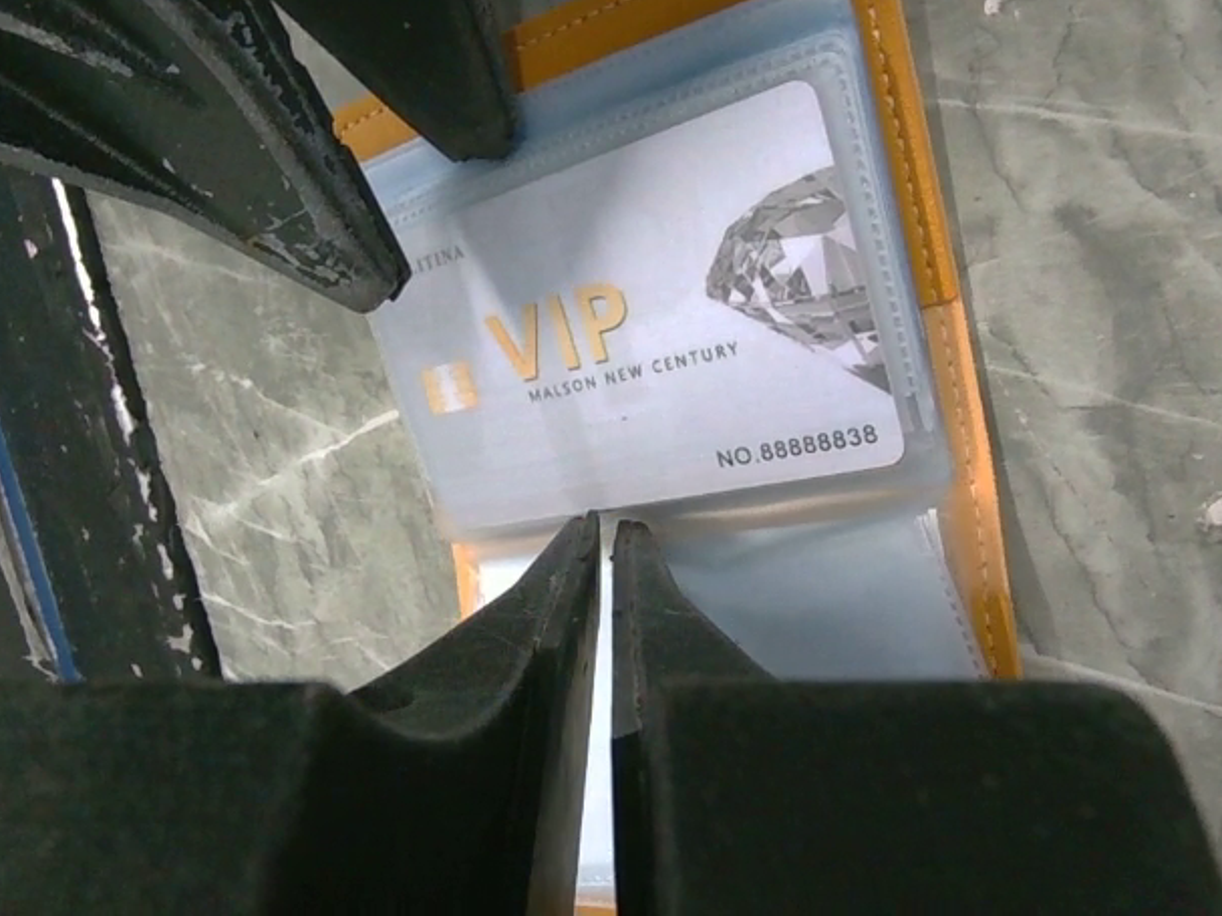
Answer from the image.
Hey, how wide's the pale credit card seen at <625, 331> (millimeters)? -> 53 mm
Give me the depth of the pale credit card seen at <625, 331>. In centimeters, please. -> 13.4 cm
